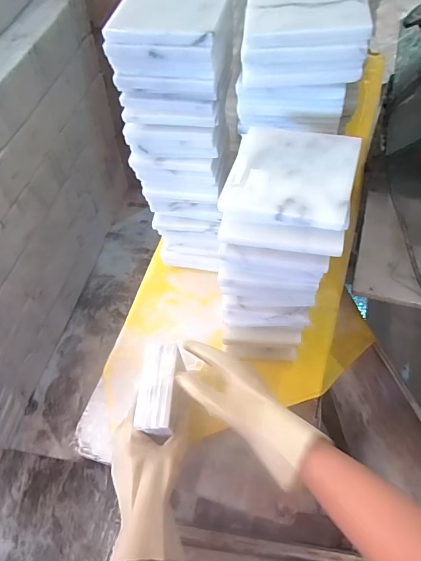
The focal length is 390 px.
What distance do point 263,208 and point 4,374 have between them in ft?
3.11

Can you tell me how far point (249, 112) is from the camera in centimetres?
39.8

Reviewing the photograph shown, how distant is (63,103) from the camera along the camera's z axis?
1.12 m

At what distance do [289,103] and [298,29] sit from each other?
0.232 feet

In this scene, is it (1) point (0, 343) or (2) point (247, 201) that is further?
(1) point (0, 343)

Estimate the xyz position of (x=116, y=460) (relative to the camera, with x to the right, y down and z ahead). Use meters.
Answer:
(-0.110, 0.212, 0.458)

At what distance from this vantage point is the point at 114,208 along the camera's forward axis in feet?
4.85

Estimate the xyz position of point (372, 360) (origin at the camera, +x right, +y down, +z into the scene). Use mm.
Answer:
(330, 163, 781)

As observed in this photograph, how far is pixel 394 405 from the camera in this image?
2.385 ft

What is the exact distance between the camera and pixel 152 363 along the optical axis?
470mm

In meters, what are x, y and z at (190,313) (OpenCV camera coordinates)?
(-0.031, 0.051, 0.611)

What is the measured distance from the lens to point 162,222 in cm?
58.4

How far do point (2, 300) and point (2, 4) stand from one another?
0.73 meters

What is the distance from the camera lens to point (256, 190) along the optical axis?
324mm

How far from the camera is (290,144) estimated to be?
0.35 m

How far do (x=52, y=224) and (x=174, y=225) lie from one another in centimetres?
68.1

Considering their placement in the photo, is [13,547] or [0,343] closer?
[0,343]

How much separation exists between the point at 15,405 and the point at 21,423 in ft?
0.22

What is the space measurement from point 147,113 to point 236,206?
0.18m

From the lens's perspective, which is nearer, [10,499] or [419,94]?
[419,94]

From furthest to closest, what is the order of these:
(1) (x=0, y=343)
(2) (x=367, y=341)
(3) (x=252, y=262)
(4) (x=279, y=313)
(1) (x=0, y=343) → (2) (x=367, y=341) → (4) (x=279, y=313) → (3) (x=252, y=262)

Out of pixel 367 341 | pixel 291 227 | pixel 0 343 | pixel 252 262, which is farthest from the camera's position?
pixel 0 343

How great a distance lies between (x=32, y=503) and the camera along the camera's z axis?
121.9cm
